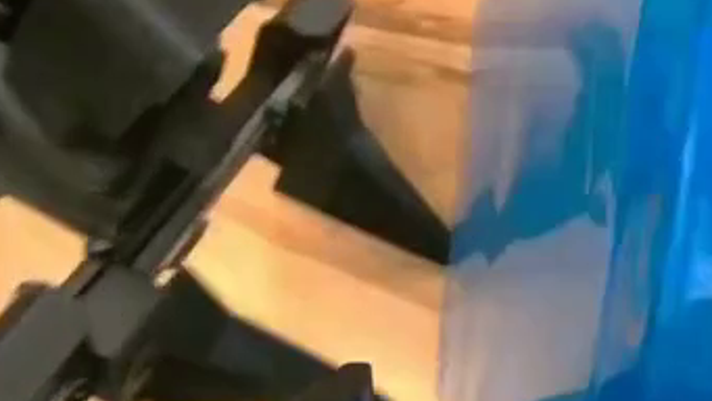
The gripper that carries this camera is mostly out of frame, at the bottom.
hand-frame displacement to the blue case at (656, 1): right 1.2 cm, then up 5.7 cm, then back 2.3 cm
